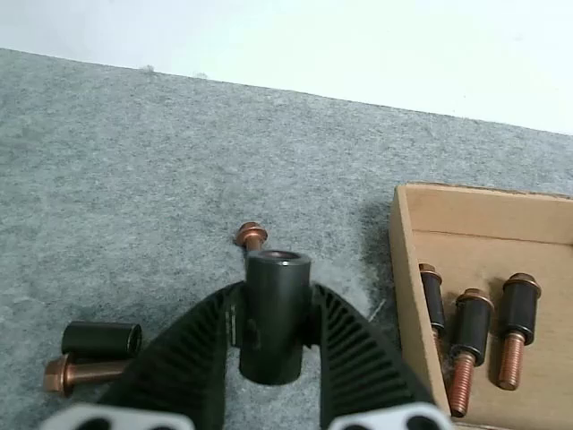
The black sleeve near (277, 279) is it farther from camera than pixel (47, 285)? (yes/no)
No.
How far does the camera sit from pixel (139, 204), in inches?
Roughly 11.4 inches.
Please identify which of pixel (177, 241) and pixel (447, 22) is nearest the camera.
Pixel (177, 241).
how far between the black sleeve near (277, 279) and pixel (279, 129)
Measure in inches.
Roughly 11.2 inches.
